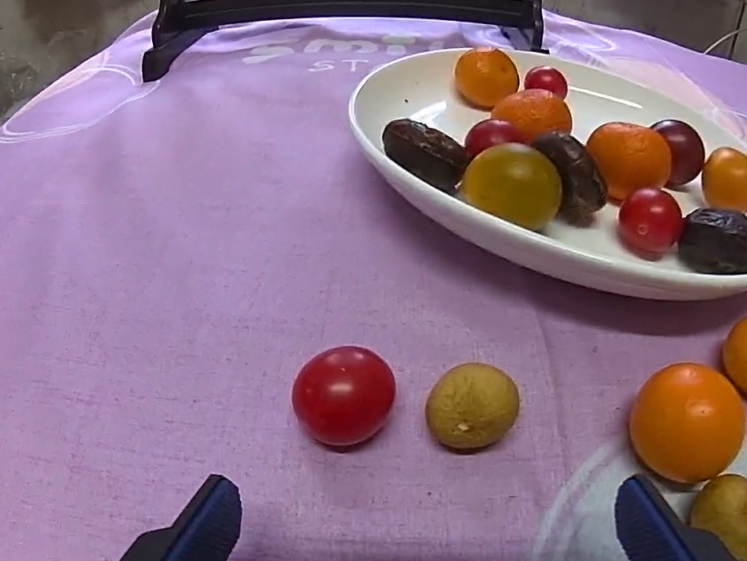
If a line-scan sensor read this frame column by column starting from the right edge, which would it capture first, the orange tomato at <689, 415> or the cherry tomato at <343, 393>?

the orange tomato

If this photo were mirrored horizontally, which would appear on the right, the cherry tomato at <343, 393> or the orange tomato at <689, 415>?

the cherry tomato

